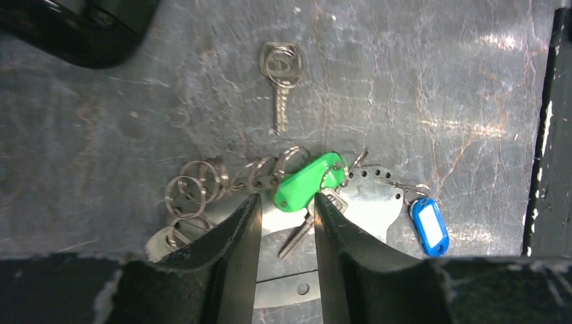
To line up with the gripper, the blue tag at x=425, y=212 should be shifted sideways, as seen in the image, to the left.
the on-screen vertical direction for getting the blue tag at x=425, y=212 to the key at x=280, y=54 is up
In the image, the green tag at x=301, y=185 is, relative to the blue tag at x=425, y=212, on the left.
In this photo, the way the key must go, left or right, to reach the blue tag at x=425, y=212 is right.
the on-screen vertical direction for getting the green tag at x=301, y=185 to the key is up
